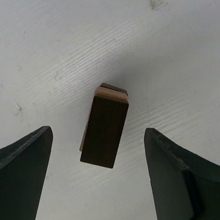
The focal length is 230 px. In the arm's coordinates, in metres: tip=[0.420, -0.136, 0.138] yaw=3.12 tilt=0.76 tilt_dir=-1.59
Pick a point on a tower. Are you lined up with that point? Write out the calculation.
Tower: at (107, 123)
Spot straight below the gripper: (100, 121)
Gap right in the picture ≈ 0.006 m
Gap up in the picture ≈ -0.001 m
Picture right, in the arm's axes = (cos(yaw), sin(yaw)) = (cos(3.12), sin(3.12)) = (-1.000, 0.022)
Picture up, in the arm's axes = (-sin(yaw), cos(yaw)) = (-0.022, -1.000)
Move = gap right × picture right + gap up × picture up = 0.006 × (-1.000, 0.022) + (-0.001) × (-0.022, -1.000) = (-0.006, 0.001) m
New position = tip + move = (0.420, -0.136) + (-0.006, 0.001) = (0.414, -0.135) m
Distance to move = √((-0.006)² + 0.001²) = 0.006 m
Lined up (within 0.02 m)? 0.006 < 0.02, so yes
